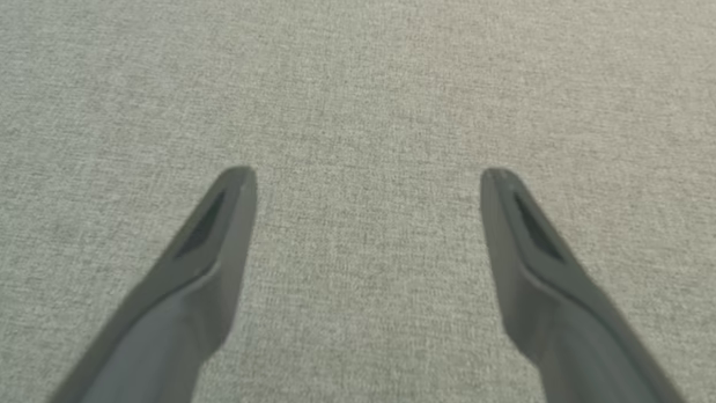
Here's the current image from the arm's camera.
In terms of distance to the camera, which is greater: the spot at (278, 14) or the spot at (400, 345)?
Answer: the spot at (278, 14)
In terms of distance to the camera, which is greater: the spot at (122, 341) or the spot at (0, 402)?
Answer: the spot at (0, 402)
In terms of distance to the camera, which is greater: the spot at (152, 359) or the spot at (620, 184)?
Answer: the spot at (620, 184)
The spot at (0, 402) is how far from the spot at (278, 14) in metres?
Answer: 0.192 m
what is distance of the spot at (48, 351) to the camera
[metres]
Answer: 0.160 m
